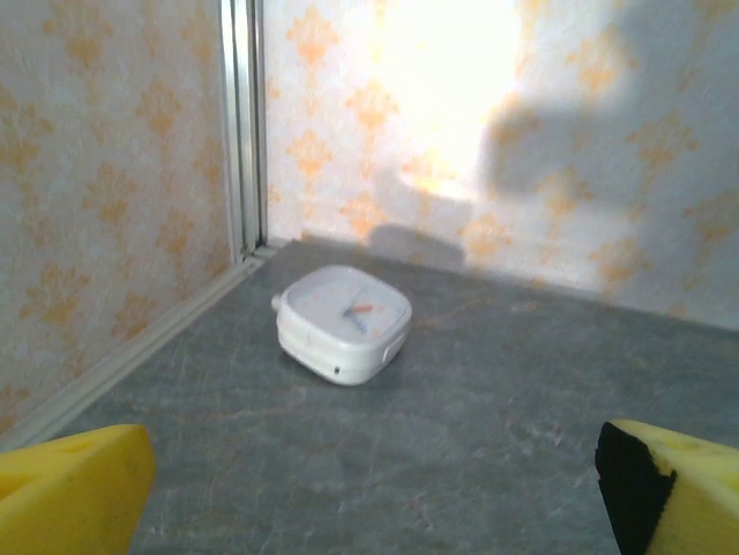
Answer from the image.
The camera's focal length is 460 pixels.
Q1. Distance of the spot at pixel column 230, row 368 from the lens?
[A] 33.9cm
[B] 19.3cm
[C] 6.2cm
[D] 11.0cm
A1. [A]

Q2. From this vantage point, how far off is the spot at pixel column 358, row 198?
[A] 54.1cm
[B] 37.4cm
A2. [A]

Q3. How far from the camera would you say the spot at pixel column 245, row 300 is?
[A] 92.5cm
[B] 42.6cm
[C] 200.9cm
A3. [B]

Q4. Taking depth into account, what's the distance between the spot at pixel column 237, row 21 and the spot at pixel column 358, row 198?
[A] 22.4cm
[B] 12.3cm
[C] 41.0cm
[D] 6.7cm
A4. [A]

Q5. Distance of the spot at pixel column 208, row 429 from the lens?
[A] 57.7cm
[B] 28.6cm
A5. [B]

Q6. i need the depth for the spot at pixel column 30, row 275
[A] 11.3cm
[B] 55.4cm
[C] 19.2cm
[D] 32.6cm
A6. [D]

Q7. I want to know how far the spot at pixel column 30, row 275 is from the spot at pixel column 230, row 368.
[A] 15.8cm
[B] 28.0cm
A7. [A]

